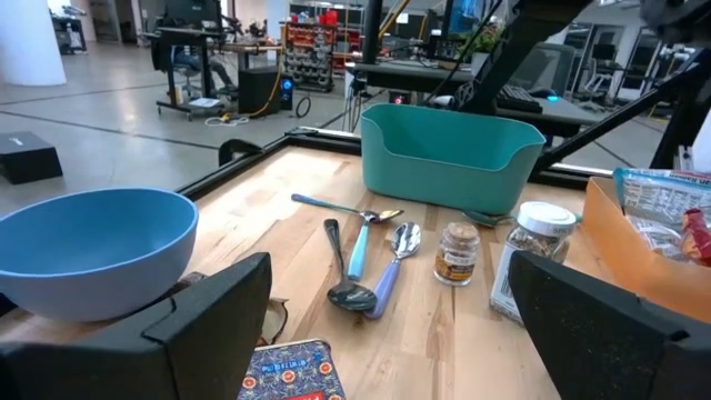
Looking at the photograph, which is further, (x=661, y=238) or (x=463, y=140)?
(x=463, y=140)

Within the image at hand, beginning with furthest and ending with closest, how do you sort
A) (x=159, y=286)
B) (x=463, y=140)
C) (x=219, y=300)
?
(x=463, y=140) → (x=159, y=286) → (x=219, y=300)

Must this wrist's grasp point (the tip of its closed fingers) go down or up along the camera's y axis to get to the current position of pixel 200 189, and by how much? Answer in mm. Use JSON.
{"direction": "up", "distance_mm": 40}

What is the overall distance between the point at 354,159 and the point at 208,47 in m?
3.946

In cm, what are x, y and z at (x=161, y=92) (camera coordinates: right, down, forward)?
(-279.9, -157.9, 507.3)

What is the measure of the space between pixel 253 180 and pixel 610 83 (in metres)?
4.815

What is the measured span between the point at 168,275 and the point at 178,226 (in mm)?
66

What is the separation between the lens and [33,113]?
4020 mm

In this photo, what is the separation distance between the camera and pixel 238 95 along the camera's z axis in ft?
14.091

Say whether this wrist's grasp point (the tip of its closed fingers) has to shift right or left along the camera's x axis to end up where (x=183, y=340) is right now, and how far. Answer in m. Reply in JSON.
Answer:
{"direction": "left", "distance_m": 0.041}

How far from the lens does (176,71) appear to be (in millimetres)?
4484

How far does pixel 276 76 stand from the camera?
438.3 cm

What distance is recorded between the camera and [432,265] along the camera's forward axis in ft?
1.334

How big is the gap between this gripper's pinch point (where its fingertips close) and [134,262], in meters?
0.208

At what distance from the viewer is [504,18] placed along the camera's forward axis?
18.87 inches

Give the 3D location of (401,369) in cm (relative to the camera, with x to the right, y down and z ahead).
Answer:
(3.2, 12.6, 27.2)

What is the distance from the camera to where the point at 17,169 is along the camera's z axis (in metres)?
2.545

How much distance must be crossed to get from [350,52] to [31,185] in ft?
11.985

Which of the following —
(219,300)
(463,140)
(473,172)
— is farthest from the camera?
(463,140)

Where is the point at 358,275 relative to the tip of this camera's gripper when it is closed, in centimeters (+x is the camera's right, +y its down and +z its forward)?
(-1.1, 5.3, 25.8)

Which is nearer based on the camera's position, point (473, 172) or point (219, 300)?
point (219, 300)

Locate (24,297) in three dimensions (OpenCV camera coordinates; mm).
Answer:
(-208, 58, 223)

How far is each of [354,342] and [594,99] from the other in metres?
4.912

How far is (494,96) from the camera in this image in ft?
1.989

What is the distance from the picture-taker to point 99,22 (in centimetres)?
551.5

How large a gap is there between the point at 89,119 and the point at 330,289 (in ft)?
16.037

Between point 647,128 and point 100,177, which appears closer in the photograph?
point 100,177
